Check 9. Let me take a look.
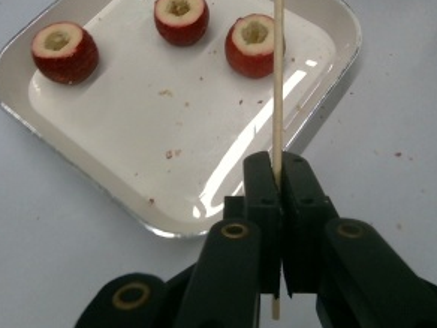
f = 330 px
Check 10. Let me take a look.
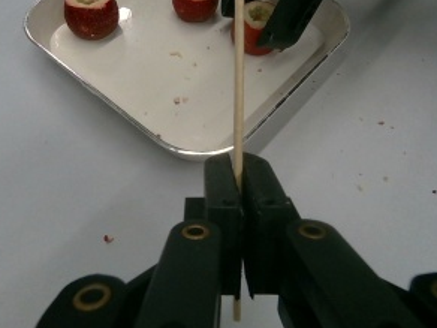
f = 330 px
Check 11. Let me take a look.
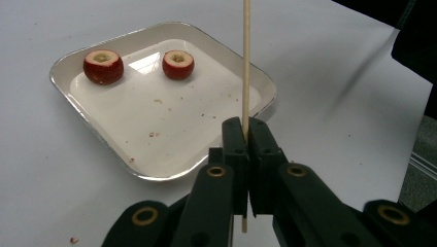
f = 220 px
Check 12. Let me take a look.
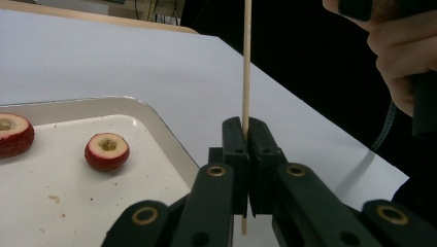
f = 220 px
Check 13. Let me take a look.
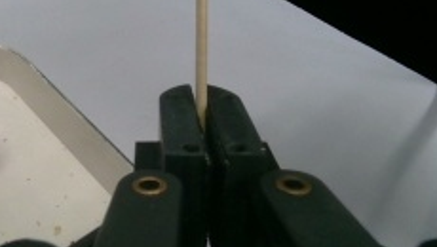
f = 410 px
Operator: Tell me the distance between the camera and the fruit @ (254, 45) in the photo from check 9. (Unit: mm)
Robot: 156 millimetres.
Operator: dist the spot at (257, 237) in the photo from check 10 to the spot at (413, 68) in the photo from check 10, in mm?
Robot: 192 millimetres.
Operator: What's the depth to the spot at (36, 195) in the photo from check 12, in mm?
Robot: 136 millimetres.
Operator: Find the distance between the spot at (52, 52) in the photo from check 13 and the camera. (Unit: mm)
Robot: 244 millimetres.
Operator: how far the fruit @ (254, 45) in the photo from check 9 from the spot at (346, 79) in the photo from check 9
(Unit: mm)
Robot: 55 millimetres.
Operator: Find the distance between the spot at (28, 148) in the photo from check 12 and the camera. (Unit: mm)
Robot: 153 millimetres.
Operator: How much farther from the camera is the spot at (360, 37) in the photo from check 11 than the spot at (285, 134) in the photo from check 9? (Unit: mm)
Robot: 186 millimetres.
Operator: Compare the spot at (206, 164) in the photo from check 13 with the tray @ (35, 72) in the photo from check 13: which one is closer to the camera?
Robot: The spot at (206, 164) in the photo from check 13.
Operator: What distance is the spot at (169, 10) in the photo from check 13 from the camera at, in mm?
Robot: 346 millimetres.
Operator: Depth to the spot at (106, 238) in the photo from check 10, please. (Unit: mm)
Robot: 135 millimetres.
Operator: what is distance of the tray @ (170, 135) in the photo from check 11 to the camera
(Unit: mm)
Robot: 173 millimetres.
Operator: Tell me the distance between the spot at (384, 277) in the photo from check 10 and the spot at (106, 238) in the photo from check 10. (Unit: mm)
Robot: 118 millimetres.
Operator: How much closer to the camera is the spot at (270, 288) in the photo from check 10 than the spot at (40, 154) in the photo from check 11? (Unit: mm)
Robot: 72 millimetres.
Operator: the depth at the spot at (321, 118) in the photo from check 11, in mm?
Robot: 218 millimetres.
